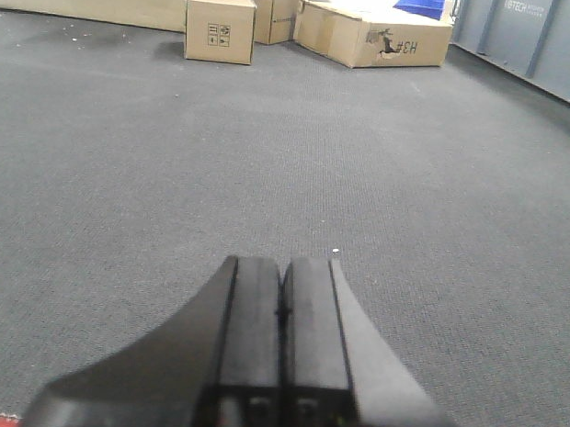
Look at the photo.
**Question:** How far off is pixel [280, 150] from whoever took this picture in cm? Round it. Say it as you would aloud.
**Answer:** Fifty centimetres.

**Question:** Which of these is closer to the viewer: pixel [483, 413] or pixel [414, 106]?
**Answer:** Pixel [483, 413].

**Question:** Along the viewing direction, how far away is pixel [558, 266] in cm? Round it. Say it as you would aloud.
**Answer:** Thirty-eight centimetres.

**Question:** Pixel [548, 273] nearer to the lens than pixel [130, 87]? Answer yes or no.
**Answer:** Yes.

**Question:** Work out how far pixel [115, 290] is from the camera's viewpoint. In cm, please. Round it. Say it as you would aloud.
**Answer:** Twenty-eight centimetres.

